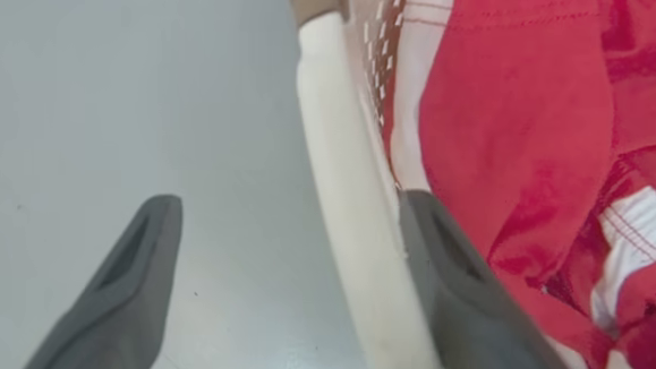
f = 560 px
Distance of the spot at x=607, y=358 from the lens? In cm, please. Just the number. 18.3
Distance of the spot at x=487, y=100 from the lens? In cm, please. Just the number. 18.5
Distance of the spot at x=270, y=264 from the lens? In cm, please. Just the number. 22.6
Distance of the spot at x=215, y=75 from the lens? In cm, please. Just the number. 22.7
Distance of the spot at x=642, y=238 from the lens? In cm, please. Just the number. 18.4
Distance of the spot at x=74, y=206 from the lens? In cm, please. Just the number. 22.6
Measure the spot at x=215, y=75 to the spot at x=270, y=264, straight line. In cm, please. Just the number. 8.1
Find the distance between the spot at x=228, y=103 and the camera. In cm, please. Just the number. 22.7
